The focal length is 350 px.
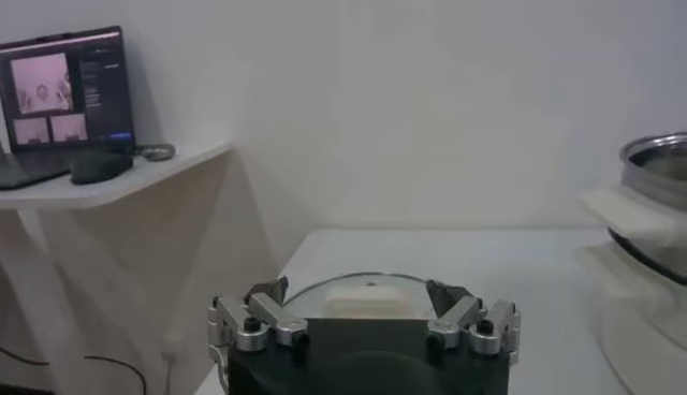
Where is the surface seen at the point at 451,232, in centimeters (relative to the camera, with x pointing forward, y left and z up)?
(67.8, -20.3, -6.4)

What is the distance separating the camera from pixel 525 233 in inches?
25.04

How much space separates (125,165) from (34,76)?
1.464 ft

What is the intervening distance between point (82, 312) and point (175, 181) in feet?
1.98

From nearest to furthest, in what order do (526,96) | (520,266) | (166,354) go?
(520,266) → (526,96) → (166,354)

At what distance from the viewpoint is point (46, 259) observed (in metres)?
1.01

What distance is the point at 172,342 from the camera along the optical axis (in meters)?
1.00

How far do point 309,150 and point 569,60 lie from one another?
478mm

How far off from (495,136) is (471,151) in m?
0.05

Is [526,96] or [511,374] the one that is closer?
[511,374]

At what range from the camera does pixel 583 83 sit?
0.57 metres

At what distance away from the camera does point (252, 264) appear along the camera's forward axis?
843 millimetres

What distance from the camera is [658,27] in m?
0.52

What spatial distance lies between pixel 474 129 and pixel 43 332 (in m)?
1.13

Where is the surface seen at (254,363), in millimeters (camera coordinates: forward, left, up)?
(135, 35, -63)

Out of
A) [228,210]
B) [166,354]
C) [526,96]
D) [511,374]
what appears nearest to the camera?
[511,374]

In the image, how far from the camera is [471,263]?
573 mm

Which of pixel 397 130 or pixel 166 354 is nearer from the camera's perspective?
pixel 397 130

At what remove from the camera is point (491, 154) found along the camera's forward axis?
641 millimetres

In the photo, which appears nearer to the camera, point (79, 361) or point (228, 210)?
point (228, 210)

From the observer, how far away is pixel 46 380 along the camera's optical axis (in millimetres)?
997

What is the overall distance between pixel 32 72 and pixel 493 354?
1041mm

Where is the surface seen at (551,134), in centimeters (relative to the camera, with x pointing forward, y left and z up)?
(60.8, -35.7, 11.2)
